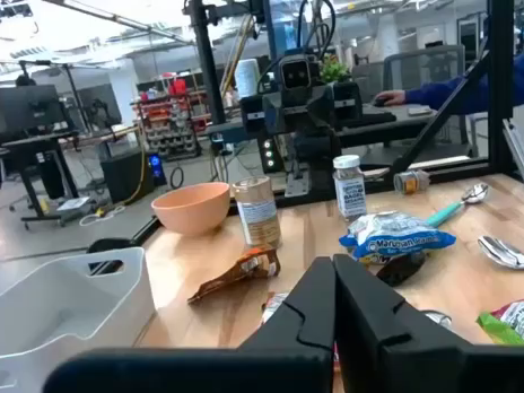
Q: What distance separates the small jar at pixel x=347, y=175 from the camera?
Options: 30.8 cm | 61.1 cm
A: 61.1 cm
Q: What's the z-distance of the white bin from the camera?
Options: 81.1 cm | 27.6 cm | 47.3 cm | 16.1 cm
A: 47.3 cm
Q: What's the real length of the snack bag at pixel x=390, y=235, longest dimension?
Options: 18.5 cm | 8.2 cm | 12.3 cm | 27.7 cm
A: 12.3 cm
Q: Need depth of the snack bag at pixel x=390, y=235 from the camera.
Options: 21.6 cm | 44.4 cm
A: 44.4 cm
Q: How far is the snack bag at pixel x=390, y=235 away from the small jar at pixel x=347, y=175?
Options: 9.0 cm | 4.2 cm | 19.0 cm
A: 19.0 cm
